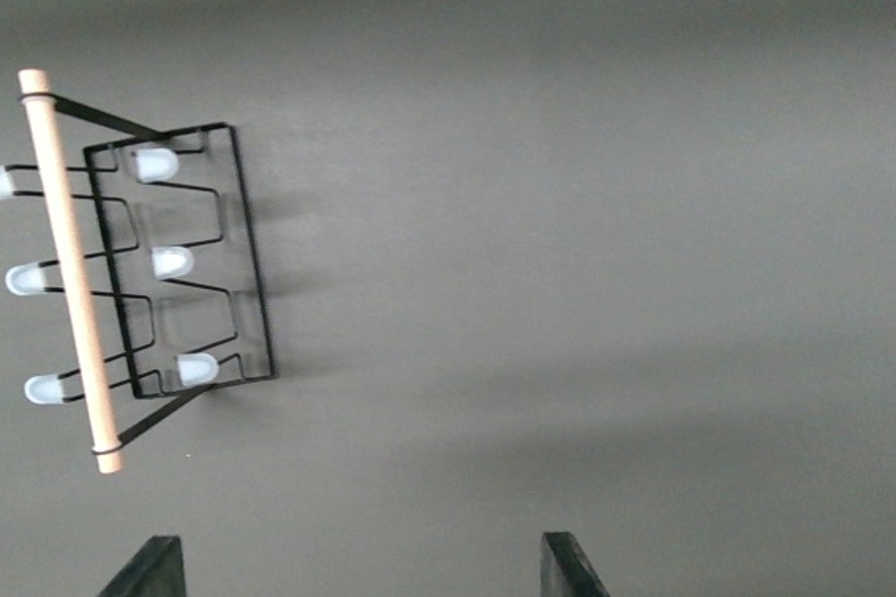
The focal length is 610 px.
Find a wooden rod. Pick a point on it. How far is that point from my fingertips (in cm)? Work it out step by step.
Where the fingertips would meet: pixel (364, 574), depth ≈ 16.4 cm
Wooden rod: pixel (41, 116), depth ≈ 34.7 cm
Forward = object depth − fingertip depth = 34.7 − 16.4 = 18.3 cm
Right of the fingertips ≈ -19.6 cm
Down from the fingertips ≈ -19.2 cm
Distance = √(forward² + right² + down²) = √(18.3² + (-19.6)² + (-19.2)²) = 33.0 cm
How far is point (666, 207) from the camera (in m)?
0.521
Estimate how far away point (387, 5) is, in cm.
50.5
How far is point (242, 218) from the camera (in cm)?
53.5
